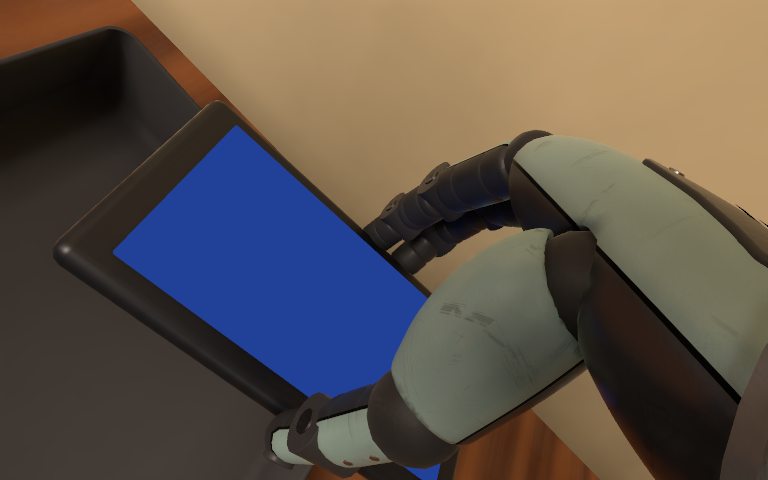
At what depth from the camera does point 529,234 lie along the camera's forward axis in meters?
0.082

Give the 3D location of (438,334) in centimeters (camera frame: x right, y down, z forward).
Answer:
(0.9, 1.5, 8.2)

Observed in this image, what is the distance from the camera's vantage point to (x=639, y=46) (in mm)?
472

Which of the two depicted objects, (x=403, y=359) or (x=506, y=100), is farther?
(x=506, y=100)

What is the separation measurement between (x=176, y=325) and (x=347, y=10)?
503 millimetres

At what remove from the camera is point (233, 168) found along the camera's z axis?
145 mm

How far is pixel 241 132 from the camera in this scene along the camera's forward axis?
15.2 cm

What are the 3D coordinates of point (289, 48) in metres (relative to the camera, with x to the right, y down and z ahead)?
(-0.111, -0.226, 0.598)

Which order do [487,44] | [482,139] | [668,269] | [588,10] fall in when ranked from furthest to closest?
[482,139] > [487,44] > [588,10] > [668,269]

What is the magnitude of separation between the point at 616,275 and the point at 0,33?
0.324 metres

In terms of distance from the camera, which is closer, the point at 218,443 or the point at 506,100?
the point at 218,443

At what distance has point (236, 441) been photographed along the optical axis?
0.865ft

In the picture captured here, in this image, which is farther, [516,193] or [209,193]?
[209,193]

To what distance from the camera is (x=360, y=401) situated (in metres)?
0.099

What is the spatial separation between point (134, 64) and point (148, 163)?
0.172m

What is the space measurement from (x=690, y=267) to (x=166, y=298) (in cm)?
10.6

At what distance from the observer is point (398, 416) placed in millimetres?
88

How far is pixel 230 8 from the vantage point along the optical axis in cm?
59.2

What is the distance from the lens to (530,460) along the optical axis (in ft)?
1.403

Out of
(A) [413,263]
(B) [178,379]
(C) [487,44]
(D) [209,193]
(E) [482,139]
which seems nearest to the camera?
(D) [209,193]

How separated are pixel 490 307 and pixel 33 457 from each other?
0.218 meters

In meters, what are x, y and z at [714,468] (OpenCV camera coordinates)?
(0.034, 0.023, 0.052)
